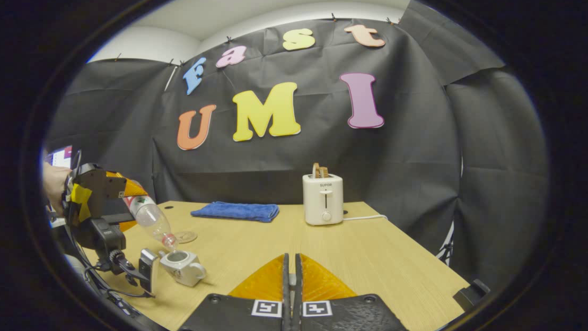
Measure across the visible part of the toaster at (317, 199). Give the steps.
Physical span ≈ 12.4 cm
Opposite edges: (303, 200), (342, 198)
Span in pixels = √((342 - 303)² + (200 - 198)²) = 39 px
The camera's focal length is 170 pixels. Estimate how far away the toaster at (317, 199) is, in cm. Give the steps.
Depth = focal length × physical span / span in pixels = 170 × 12.4 / 39 = 54.1 cm
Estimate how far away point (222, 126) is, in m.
0.833
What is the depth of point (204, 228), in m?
0.505
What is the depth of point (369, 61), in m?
0.567
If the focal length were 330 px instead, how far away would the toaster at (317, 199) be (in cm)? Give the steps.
Depth = focal length × physical span / span in pixels = 330 × 12.4 / 39 = 104.9 cm
